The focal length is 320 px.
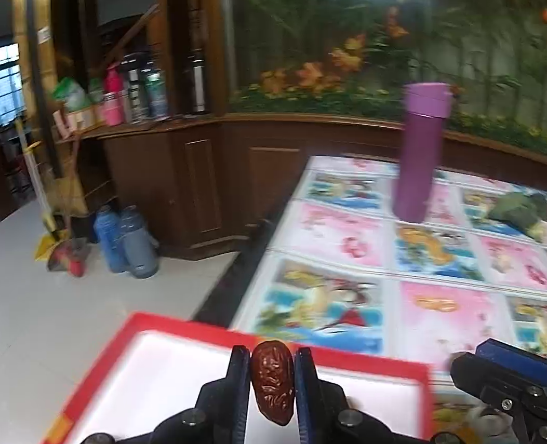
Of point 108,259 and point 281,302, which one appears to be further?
point 108,259

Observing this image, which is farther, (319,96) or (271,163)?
(271,163)

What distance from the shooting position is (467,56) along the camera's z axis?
105.1cm

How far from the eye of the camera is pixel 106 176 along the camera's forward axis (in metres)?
1.903

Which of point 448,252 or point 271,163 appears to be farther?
point 271,163

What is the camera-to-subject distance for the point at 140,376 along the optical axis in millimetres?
231

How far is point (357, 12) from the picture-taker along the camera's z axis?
1.087 m

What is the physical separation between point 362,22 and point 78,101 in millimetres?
1450

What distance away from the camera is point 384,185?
1.894ft

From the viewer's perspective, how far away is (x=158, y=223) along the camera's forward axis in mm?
1597

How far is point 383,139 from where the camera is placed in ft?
4.076

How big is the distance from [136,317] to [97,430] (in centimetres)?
11.0

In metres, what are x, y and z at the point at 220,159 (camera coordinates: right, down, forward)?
(-0.249, -0.303, 1.498)

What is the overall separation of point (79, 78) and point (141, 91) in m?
0.516

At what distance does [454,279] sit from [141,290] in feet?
4.735

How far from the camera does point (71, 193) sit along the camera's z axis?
1.725 m

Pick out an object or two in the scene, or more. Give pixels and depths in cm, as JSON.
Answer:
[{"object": "red-rimmed white tray", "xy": [171, 332], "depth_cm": 26.4}, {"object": "wrinkled dark red jujube", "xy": [272, 381], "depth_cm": 10.4}]

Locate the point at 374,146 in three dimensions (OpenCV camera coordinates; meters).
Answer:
(0.414, -0.323, 1.269)
